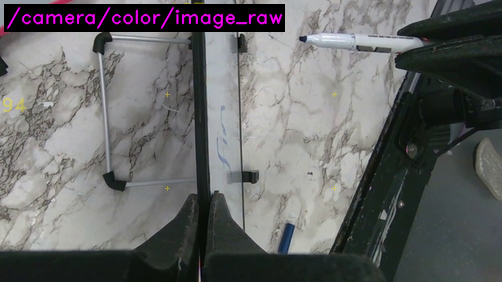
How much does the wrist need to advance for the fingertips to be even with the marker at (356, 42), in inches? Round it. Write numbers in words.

Three inches.

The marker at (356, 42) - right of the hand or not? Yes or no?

Yes.

